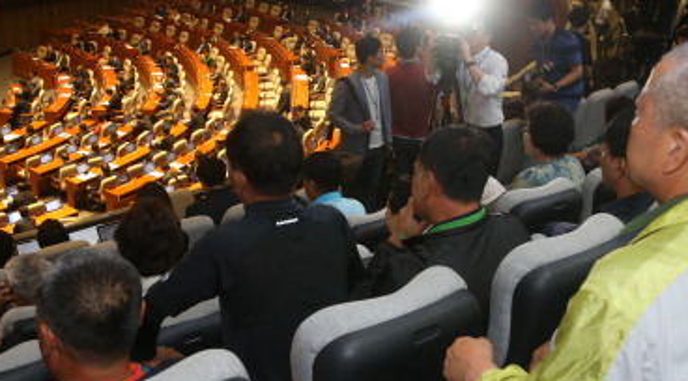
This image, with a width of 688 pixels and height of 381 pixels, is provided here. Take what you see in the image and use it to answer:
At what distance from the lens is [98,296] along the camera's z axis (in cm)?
157

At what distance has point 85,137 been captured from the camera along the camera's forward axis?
1027cm

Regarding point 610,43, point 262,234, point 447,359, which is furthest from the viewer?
point 610,43

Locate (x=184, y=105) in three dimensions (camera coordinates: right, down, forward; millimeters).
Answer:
(-2429, -1300, 11440)

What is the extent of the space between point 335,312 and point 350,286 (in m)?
0.65

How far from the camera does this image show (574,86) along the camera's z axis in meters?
5.10

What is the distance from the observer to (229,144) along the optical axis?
2146 millimetres

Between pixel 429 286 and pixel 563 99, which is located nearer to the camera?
pixel 429 286

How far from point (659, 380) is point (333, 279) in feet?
3.61

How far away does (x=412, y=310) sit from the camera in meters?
1.60

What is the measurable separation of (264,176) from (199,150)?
7444mm

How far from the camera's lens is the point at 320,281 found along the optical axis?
6.66 feet

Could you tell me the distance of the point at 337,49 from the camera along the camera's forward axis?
13908 millimetres

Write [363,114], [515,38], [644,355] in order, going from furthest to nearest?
[515,38]
[363,114]
[644,355]

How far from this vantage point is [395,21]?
1671cm

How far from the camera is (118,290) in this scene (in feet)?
5.24

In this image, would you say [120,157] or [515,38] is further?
[515,38]

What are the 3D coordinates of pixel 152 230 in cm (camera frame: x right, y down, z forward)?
(-71, 15, 281)

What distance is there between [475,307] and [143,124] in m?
9.27

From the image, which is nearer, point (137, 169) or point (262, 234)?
point (262, 234)

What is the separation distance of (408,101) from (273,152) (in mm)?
2852

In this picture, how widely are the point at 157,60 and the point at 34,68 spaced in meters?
2.38

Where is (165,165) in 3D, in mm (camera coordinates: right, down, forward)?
(-2141, -306, 9052)
